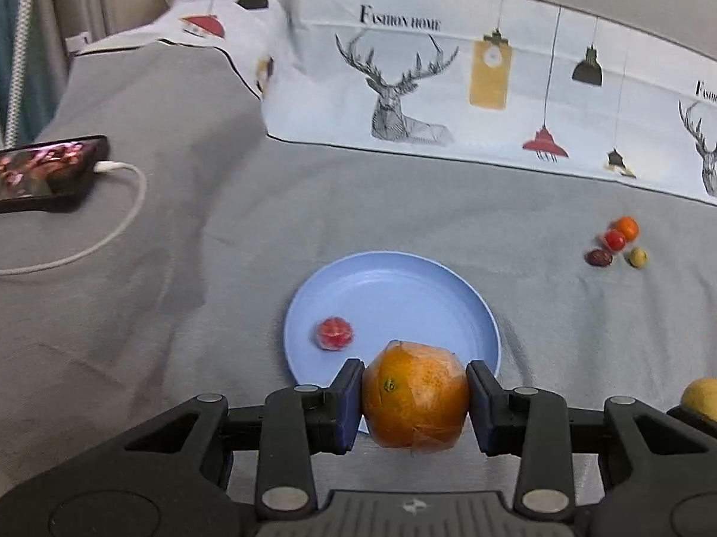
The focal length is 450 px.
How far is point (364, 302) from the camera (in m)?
0.434
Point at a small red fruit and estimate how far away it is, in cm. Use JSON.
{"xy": [335, 334], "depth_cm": 38.3}
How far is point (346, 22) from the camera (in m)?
0.600
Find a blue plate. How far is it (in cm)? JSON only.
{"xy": [396, 292], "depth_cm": 44.8}
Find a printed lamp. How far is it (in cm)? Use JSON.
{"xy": [492, 91], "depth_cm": 66.5}
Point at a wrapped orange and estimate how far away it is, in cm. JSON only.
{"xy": [413, 395], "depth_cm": 12.2}
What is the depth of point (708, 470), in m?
0.060
